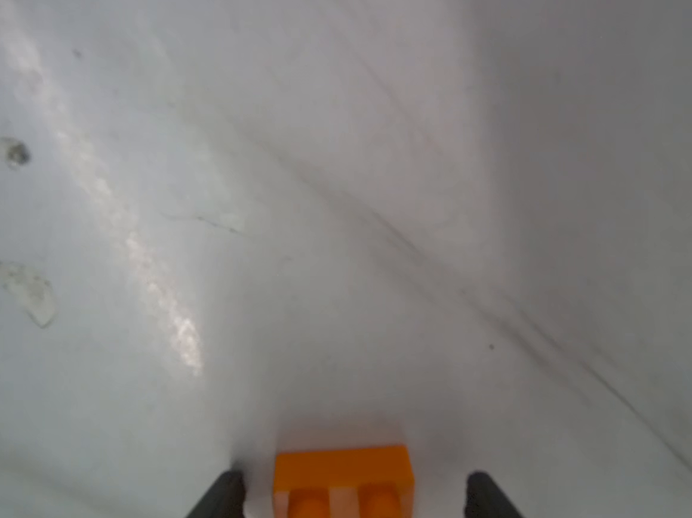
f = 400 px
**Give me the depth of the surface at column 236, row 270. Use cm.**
7.7 centimetres

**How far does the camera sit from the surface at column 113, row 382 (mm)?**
83 millimetres

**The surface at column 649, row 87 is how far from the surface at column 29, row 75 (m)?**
0.103 metres

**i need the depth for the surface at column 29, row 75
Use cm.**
6.4 centimetres

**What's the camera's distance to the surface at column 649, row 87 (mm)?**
70 millimetres

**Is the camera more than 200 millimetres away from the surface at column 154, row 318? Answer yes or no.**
No

